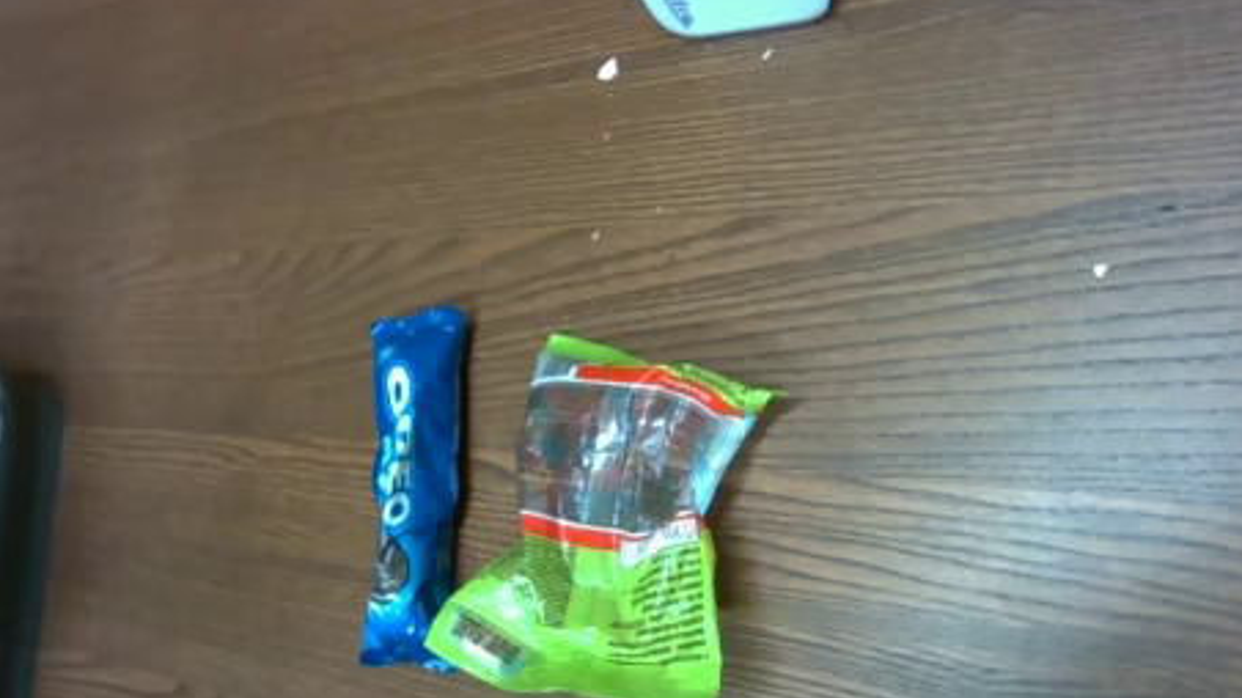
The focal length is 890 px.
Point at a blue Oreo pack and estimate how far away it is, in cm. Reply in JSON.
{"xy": [416, 344], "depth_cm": 47.6}
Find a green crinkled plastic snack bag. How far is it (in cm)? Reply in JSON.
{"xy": [581, 619], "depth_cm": 39.3}
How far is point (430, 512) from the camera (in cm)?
46.0
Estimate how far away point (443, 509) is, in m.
0.466
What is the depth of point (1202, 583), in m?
0.328
